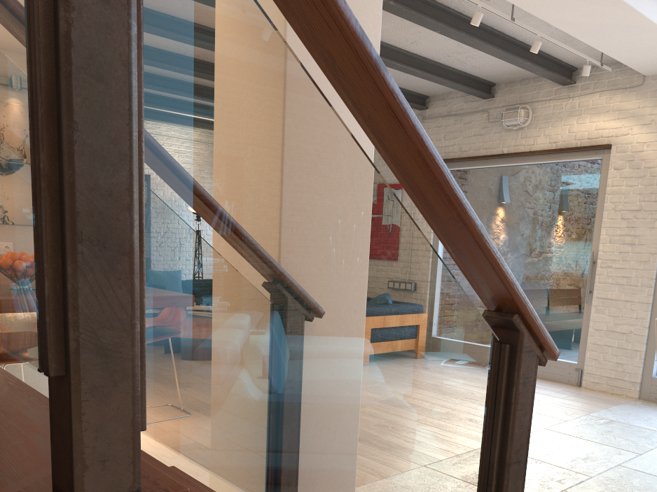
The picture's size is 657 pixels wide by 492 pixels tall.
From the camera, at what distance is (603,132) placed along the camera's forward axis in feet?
19.6

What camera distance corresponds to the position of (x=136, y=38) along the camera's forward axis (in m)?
0.78

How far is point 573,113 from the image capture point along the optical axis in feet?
20.4

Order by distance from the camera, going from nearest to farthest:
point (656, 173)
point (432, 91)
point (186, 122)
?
1. point (186, 122)
2. point (656, 173)
3. point (432, 91)

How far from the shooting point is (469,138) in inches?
279

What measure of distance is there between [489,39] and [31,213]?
5.14m

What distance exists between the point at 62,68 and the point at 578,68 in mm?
6273

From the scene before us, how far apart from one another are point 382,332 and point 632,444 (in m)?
3.78

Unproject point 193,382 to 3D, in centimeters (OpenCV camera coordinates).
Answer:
(-20, 20, 87)

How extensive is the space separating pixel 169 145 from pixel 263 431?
456mm

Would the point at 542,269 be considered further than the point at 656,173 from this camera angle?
Yes

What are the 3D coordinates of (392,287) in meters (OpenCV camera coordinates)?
(0.12, 0.08, 1.15)

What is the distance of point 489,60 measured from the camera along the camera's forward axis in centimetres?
612

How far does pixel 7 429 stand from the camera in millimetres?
1042

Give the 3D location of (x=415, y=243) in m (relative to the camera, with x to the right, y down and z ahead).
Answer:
(0.17, 0.00, 1.19)

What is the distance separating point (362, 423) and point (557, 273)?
566 centimetres

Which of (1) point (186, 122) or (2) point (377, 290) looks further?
(2) point (377, 290)

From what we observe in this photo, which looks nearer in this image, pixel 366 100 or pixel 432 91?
pixel 366 100

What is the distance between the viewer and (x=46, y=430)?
3.44ft

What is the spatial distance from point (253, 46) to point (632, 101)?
5.71 metres

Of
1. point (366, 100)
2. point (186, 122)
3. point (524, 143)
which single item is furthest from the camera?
point (524, 143)

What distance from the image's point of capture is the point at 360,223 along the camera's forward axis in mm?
1088

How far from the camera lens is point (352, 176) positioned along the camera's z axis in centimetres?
107
